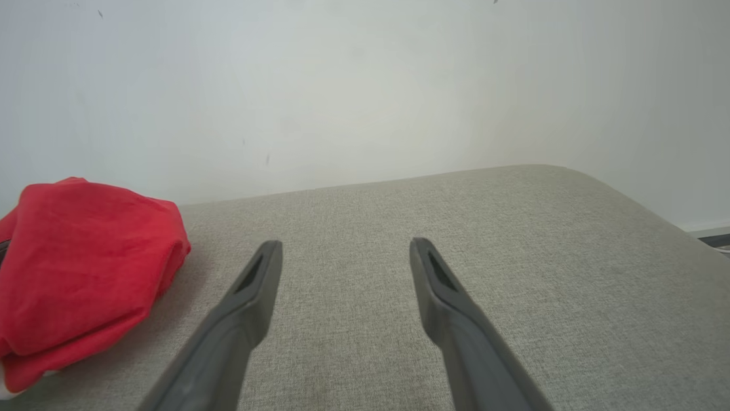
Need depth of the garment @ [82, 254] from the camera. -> The distance between the lens and the garment @ [82, 254] is 16.9 centimeters.
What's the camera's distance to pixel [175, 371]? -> From the lens, pixel [175, 371] is about 6.0 centimeters away.
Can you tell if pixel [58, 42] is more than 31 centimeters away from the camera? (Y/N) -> Y.
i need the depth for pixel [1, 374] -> Pixel [1, 374] has a depth from the camera of 13.9 centimeters.
